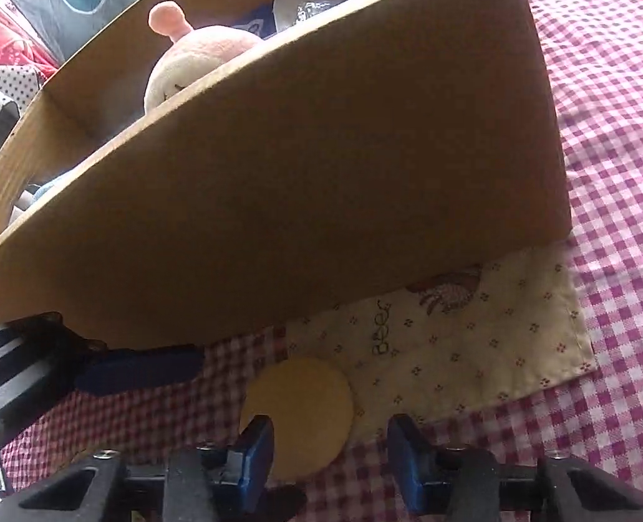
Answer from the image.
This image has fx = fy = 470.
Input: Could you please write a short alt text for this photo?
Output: An open cardboard box above a checkered cloth, with dark gripper jaws in the foreground.
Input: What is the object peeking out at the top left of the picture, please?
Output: A pink and cream plush toy
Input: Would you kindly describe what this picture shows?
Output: A tilted view shows a brown cardboard box holding a plush toy and other items, with a round tan object and a patterned cream cloth on a purple-and-white checkered fabric near black and blue gripper parts.
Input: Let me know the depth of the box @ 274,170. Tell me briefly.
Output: The depth is 0.133 m.
